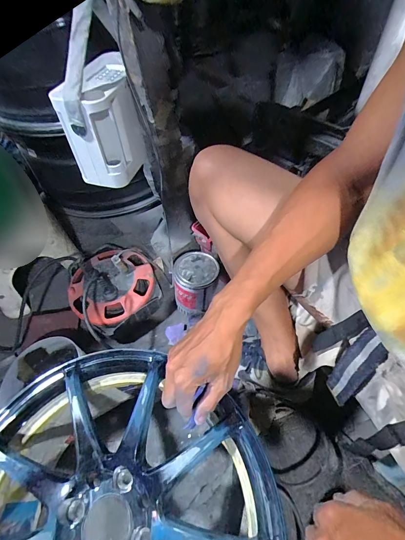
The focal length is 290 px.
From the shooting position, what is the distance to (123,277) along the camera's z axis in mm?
674

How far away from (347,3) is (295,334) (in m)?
0.98

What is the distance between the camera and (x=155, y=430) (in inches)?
22.55

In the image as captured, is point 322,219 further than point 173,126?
No

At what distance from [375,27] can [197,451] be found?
132.5 centimetres

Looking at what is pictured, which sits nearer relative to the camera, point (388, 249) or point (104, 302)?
point (388, 249)

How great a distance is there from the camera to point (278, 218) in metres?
0.37

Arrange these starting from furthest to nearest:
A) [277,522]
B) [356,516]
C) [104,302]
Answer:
[104,302] → [277,522] → [356,516]

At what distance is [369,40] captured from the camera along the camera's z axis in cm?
96.1

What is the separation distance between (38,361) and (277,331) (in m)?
0.49

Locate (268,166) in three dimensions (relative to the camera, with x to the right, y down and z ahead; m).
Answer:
(0.094, -0.147, 0.410)

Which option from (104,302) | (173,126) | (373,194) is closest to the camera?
(373,194)

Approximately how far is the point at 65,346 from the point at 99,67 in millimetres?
537

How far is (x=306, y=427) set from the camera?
553mm

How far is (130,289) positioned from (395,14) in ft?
2.17

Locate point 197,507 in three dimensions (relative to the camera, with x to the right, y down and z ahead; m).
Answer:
(-0.009, 0.409, 0.499)

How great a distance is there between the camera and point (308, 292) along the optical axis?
1.287ft

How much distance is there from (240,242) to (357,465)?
45.0cm

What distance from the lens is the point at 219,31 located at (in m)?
0.85

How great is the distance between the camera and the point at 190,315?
2.267 feet

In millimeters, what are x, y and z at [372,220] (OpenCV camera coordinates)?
(172, -50, 293)

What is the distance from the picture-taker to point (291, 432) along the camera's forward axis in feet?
1.81

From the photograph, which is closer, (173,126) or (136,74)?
(136,74)
